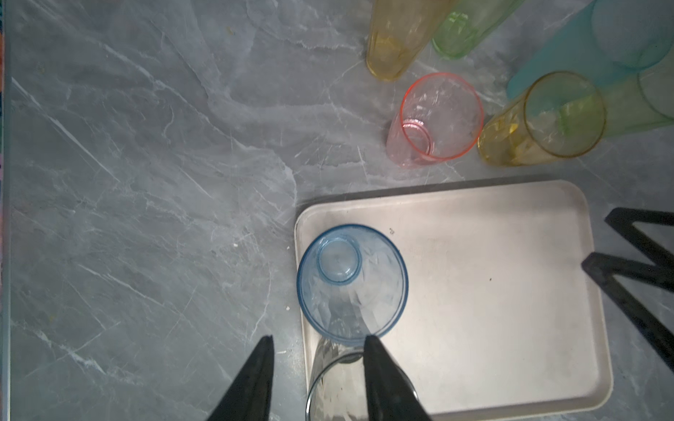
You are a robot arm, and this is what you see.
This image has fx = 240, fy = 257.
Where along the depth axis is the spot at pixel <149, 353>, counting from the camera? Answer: 30.0 centimetres
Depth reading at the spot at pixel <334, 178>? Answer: 33.2 centimetres
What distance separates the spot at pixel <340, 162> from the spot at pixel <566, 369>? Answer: 38.4 centimetres
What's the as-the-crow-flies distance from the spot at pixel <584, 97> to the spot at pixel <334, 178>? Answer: 27.6 centimetres
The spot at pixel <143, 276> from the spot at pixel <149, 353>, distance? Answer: 9.3 centimetres
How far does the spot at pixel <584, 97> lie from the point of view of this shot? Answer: 27.0 centimetres
